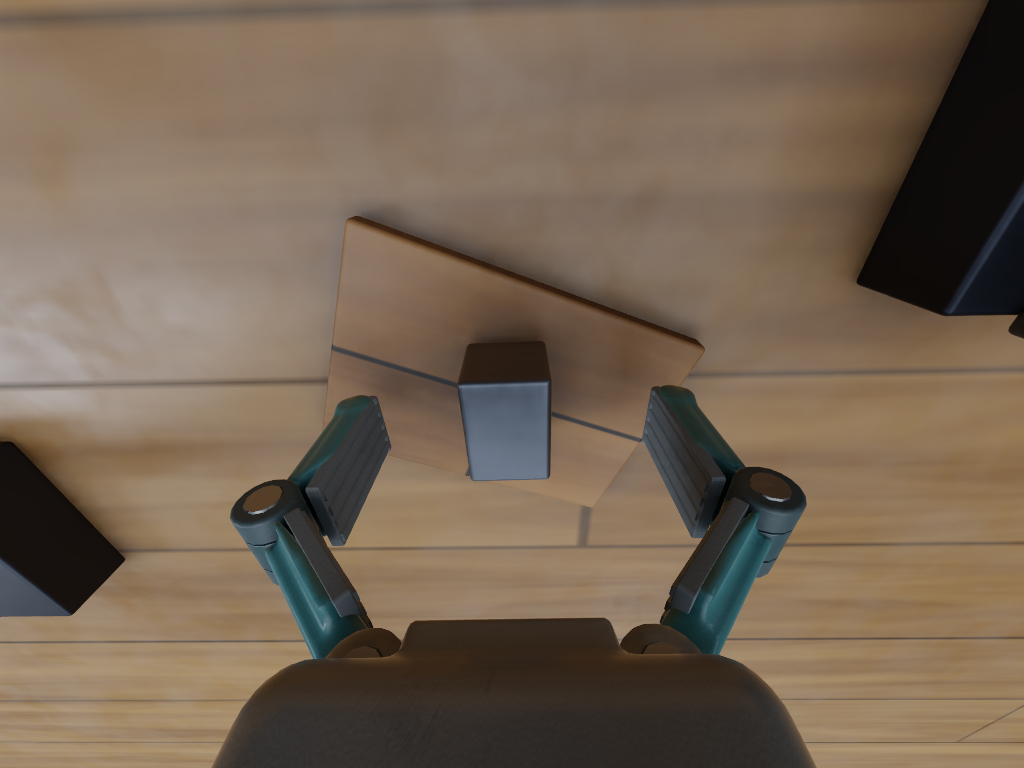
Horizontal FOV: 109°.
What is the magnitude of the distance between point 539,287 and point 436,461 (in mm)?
96

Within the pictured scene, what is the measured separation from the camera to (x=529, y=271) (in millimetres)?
137

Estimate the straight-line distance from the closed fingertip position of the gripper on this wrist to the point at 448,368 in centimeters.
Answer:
3.5

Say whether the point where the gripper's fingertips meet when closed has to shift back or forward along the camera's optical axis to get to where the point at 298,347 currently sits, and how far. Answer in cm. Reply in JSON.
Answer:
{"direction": "forward", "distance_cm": 1.9}

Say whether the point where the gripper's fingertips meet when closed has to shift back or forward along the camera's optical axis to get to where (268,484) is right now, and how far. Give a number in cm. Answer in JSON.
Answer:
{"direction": "back", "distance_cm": 4.2}

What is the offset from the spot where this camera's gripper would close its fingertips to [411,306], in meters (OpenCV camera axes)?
(-0.038, -0.041, -0.002)

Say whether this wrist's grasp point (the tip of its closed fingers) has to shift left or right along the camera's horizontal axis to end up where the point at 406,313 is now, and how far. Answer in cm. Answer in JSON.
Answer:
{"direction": "left", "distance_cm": 4.0}

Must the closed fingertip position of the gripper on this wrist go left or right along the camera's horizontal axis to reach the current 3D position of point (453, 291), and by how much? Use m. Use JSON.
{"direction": "left", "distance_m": 0.022}

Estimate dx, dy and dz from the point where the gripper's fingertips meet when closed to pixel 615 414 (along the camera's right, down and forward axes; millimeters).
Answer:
(44, 1, 24)

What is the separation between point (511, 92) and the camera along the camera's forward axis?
109 mm

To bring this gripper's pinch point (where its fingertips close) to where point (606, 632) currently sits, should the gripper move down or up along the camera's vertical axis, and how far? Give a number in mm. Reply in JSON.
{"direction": "down", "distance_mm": 25}

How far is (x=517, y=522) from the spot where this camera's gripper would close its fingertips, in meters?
0.104

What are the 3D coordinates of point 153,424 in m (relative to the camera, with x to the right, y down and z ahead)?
(-0.174, 0.020, 0.177)

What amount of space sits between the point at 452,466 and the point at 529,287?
0.094 meters

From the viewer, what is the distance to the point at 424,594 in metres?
0.254

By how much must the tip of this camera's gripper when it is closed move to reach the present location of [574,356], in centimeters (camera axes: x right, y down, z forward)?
(2.4, -2.3, 0.9)

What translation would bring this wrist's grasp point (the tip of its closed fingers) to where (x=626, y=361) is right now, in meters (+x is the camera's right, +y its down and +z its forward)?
(0.045, -0.021, 0.010)

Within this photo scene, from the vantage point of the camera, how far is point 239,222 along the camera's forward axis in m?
0.129

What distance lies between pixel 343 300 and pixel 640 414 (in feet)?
0.421

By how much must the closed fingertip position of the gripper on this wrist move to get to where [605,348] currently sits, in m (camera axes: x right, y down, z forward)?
(0.036, -0.026, 0.007)
